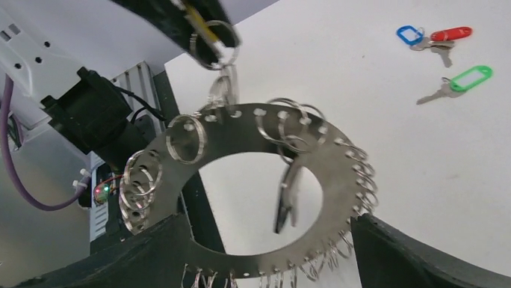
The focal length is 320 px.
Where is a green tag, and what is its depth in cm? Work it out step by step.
Location: (478, 74)
Endpoints: (451, 88), (490, 68)
Apparent size = sqrt((490 - 451)^2 + (88 - 68)^2) = 44 px
Physical size ≈ 5.0 cm
Depth = focal length * physical size / apparent size = 320 * 5.0 / 44 = 36.4 cm
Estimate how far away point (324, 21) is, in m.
0.532
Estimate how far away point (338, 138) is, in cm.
17.1
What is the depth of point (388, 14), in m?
0.482
